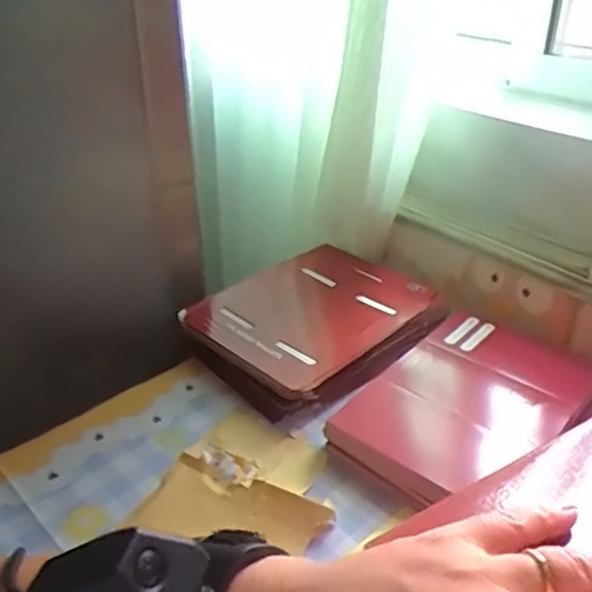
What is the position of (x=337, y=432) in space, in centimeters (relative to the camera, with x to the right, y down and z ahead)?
(4.0, 13.2, 62.8)

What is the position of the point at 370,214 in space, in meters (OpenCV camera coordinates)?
(0.102, -0.112, 0.889)

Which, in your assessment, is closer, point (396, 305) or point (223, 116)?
point (396, 305)

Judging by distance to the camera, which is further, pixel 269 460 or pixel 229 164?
pixel 229 164

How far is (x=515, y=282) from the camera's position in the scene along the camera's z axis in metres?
0.748

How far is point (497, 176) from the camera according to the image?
36.43 inches

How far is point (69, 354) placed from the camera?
0.982m

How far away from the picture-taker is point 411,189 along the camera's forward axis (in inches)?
33.10

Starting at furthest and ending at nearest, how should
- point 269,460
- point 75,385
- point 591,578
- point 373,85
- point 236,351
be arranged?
point 75,385, point 373,85, point 236,351, point 269,460, point 591,578

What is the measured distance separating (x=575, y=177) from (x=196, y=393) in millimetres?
662

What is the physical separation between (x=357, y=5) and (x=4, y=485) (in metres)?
0.634

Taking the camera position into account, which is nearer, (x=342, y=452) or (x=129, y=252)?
(x=342, y=452)

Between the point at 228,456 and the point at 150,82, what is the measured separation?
1.264 feet

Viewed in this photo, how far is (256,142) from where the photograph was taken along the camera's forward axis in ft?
3.448

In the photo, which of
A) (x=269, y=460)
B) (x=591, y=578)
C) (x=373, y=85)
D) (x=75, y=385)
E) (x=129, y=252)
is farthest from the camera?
(x=75, y=385)

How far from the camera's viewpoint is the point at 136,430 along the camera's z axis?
0.661 meters

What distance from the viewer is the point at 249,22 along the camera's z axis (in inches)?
40.85

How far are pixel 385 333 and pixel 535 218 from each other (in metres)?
0.413

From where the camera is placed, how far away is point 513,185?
955mm

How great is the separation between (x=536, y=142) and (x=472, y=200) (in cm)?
11.9

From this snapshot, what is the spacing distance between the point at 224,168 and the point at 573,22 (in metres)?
0.561

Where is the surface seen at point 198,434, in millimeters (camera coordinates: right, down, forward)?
(-97, 138, 650)

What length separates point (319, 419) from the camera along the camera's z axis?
65.8cm
